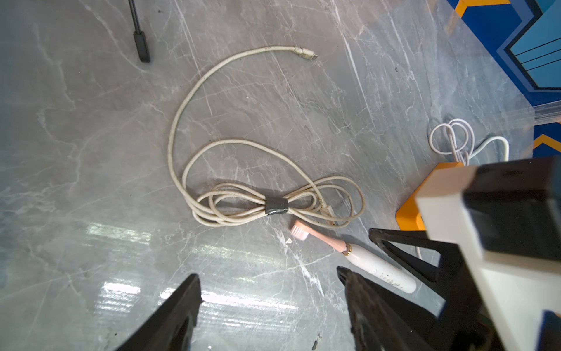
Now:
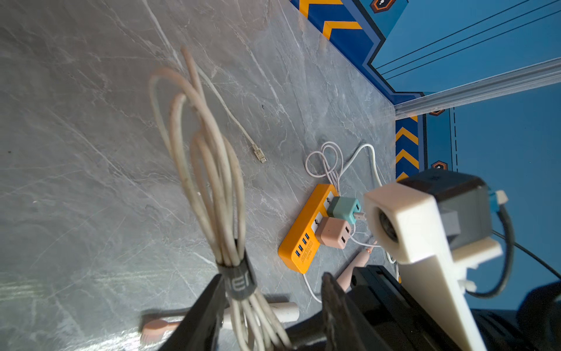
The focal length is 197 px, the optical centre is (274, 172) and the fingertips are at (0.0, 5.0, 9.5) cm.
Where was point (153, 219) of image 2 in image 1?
[307, 139]
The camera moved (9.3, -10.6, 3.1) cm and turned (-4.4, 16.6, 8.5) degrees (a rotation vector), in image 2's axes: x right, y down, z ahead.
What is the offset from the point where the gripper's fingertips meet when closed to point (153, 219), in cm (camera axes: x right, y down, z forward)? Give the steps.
Same point in image 1: (307, 139)
Lens distortion: small
With the camera's turn undone = (307, 139) rotated by (4.4, -16.6, -8.5) degrees = (243, 123)
Disparity in y = 123 - 219 = -96 px
Pixels from centre = 123 - 172 = -49 px
Depth = (focal length · move down - pixels from centre · move ahead) / disparity = (197 · (-10.6) - (-49) · 3.1) / (-96) = (-2088.2 - (-151.9)) / (-96) = -1936.3 / (-96) = 20.2 cm
Right of the camera ≈ -12.4 cm
Down from the camera ≈ 4.6 cm
Offset = (right, down, depth) - fingertips = (-12.4, 4.6, 20.2) - (0.0, 5.0, 9.5) = (-12.4, -0.4, 10.7) cm
Would closing now pinch that exact spot? no
